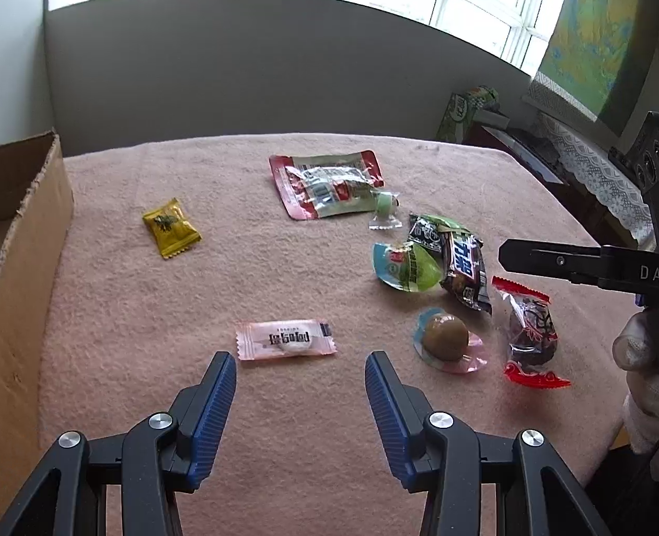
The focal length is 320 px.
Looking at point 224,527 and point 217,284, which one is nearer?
point 224,527

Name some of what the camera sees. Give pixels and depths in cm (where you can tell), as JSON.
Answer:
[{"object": "yellow sachet", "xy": [171, 226], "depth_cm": 19.2}, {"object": "brown egg pack", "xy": [445, 339], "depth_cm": 16.9}, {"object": "pink candy wrapper", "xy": [285, 339], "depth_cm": 15.8}, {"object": "cardboard box", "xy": [13, 263]}, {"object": "pink cloth-covered table", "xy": [285, 529], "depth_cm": 9.7}, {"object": "green carton", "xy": [466, 109], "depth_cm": 84.3}]

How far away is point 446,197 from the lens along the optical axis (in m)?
0.314

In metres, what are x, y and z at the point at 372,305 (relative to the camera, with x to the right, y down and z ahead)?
(0.026, 0.022, 0.192)

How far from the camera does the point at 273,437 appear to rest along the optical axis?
0.125m

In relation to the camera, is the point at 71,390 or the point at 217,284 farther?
the point at 217,284

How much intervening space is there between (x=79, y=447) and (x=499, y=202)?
41.8 centimetres

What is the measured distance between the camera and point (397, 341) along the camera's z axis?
177 millimetres

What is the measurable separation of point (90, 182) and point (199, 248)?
0.458 feet

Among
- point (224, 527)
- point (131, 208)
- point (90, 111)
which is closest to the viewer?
point (224, 527)

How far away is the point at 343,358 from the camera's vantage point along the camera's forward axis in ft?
0.528

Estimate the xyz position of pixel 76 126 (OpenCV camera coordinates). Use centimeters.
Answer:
(-57.7, -33.9, 52.1)

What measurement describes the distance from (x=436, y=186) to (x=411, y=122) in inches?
27.83

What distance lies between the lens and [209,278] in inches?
7.06

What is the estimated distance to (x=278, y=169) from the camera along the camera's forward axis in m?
0.264

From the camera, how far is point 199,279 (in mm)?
178

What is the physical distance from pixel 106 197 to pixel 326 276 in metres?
0.185

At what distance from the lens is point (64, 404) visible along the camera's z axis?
0.334ft
